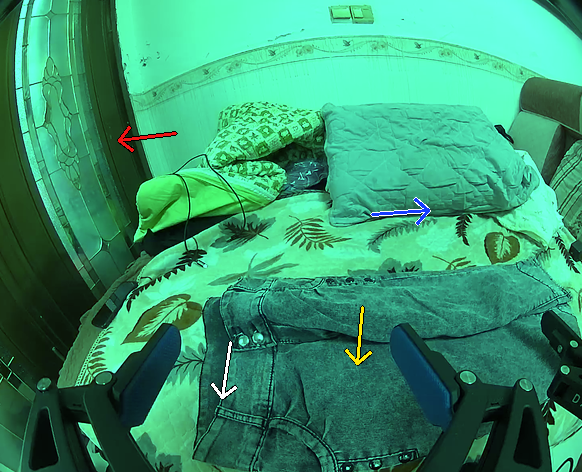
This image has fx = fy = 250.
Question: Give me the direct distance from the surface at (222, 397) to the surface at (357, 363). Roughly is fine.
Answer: 0.17 m

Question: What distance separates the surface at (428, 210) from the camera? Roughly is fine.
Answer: 0.56 m

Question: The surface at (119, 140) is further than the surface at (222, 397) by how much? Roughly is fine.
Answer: 0.61 m

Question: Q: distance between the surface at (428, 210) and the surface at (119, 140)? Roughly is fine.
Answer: 1.21 m

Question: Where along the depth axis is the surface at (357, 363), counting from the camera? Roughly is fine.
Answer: 0.26 m

